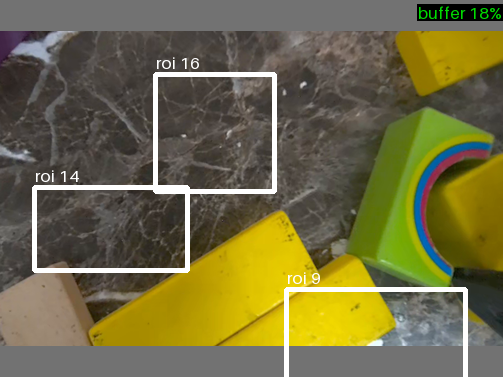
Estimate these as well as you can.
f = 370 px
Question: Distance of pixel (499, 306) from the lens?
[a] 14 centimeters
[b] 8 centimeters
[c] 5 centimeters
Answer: [a]

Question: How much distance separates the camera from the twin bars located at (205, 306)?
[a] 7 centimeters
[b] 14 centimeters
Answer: [b]

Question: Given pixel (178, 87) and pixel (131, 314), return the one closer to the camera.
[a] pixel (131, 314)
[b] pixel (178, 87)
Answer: [a]

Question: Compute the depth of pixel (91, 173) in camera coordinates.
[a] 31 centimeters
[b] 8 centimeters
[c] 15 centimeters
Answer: [c]

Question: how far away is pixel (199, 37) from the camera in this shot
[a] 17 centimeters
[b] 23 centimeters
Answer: [a]

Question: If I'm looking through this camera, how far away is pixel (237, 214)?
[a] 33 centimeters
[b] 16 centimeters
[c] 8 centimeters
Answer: [b]

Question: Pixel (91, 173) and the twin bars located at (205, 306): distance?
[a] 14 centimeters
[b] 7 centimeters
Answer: [b]

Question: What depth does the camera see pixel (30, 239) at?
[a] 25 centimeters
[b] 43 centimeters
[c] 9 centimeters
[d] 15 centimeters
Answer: [d]

